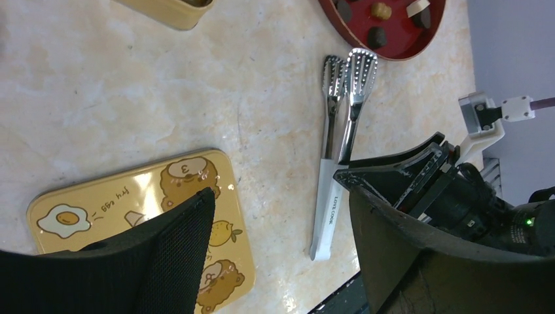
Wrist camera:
> Say the yellow cartoon lid is blown rightward. Does it drift toward the edge or the middle of the image?
the middle
> Nudging the yellow cartoon lid sideways with fingers on its right side in the camera's view: away from the gripper or toward the gripper?
away from the gripper
